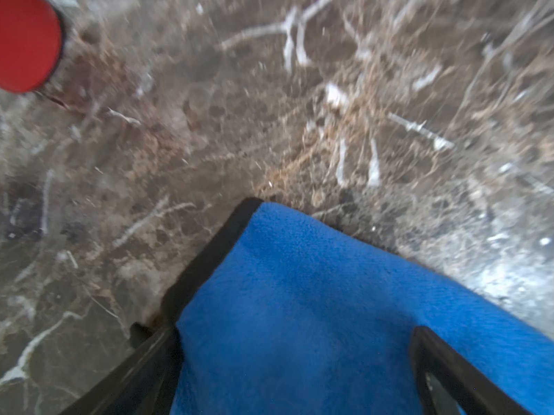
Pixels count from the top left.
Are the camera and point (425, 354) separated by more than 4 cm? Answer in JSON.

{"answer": true}

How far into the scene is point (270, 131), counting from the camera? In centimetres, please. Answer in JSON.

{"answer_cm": 13.4}

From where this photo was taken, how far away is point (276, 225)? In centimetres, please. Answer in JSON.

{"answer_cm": 11.9}

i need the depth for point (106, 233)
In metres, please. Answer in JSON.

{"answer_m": 0.158}

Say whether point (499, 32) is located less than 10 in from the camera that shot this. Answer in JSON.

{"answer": true}

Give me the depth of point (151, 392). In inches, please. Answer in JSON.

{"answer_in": 3.2}

